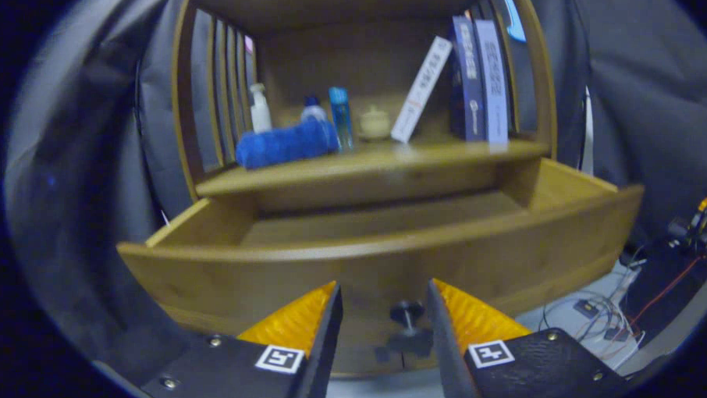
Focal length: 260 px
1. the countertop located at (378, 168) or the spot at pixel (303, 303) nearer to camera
The closer one is the spot at pixel (303, 303).
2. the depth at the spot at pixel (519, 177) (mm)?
Looks like 364 mm.
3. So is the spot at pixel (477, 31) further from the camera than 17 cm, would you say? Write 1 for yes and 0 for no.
1
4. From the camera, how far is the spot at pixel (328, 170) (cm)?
31.4 cm from the camera.
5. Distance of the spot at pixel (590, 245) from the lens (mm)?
Its depth is about 160 mm.
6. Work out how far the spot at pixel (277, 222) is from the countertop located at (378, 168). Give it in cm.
That's roughly 22.2 cm.
